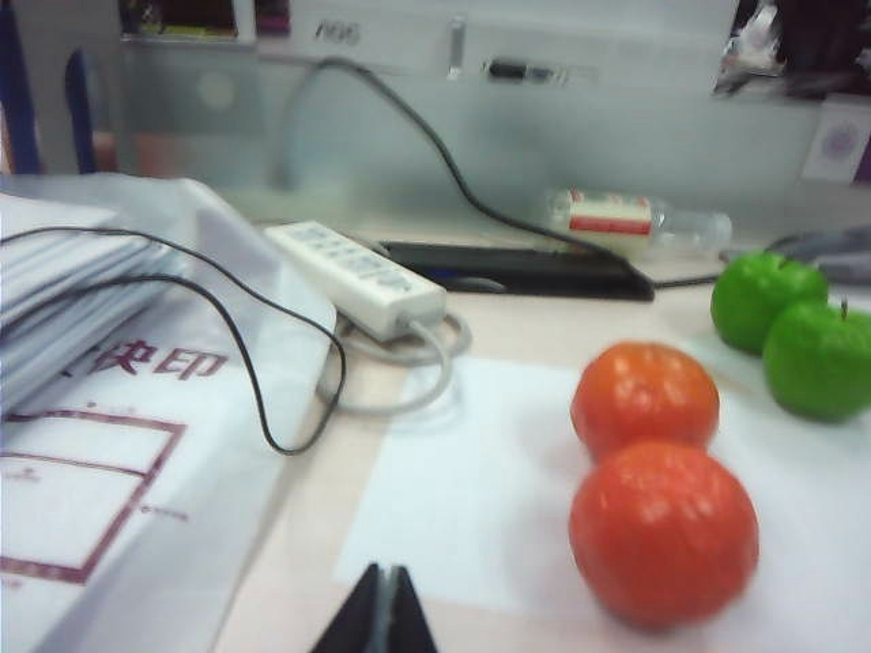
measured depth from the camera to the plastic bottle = 24.3 inches
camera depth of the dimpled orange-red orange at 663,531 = 9.2 inches
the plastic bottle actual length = 7.7 inches
